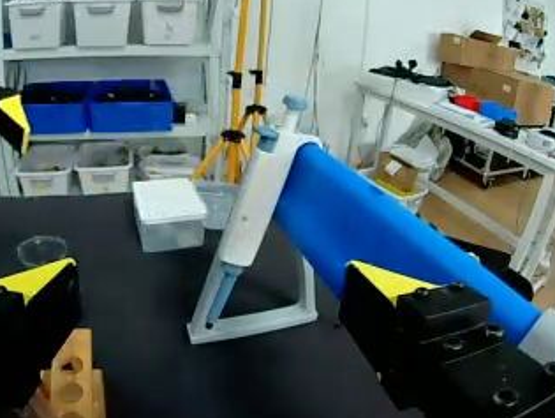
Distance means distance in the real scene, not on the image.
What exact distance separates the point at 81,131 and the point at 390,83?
1792 mm

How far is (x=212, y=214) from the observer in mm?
628

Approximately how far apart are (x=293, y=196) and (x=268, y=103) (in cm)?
235.8

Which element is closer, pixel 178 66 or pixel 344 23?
pixel 178 66

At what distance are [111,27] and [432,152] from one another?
241.0 cm

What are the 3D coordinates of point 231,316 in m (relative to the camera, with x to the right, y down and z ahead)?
(-0.056, 0.143, 0.475)

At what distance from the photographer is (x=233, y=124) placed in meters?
1.80

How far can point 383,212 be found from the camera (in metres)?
0.21

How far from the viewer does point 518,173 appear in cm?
315.6

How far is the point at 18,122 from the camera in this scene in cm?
23.3

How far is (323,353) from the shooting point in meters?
0.43

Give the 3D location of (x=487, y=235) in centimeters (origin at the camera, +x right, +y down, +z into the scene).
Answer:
(139.1, 23.6, 218.7)

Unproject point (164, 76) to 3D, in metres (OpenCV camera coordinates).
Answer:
(-0.700, -0.821, 2.144)

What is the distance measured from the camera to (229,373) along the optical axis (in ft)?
1.29

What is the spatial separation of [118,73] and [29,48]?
0.75 m

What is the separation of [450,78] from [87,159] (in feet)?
9.85

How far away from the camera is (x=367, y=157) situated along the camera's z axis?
3.05m

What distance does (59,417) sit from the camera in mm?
220

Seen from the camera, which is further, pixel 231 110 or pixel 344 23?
pixel 344 23

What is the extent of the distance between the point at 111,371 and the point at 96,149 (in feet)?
6.26

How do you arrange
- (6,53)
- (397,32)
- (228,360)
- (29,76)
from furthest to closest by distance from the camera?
(397,32) → (29,76) → (6,53) → (228,360)

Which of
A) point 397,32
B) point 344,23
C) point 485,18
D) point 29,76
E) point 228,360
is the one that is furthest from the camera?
point 485,18

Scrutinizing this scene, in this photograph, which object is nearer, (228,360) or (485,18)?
(228,360)
